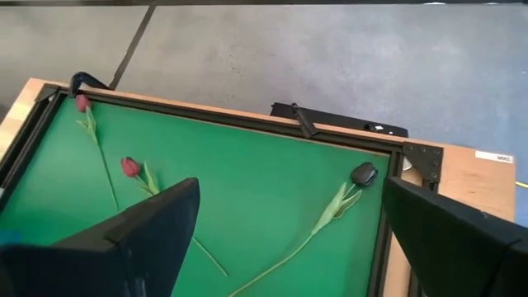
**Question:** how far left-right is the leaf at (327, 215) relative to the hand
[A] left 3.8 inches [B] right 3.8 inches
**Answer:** B

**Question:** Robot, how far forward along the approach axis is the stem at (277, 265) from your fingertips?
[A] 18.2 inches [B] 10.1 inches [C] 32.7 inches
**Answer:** B

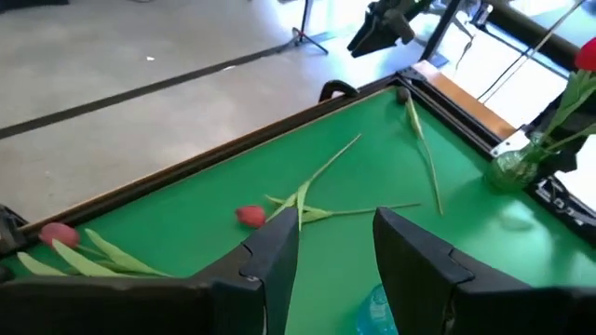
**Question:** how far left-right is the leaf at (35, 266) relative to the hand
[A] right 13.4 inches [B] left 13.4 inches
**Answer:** B

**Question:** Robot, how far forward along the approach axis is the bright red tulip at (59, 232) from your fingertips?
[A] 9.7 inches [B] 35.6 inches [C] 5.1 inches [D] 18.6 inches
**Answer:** A

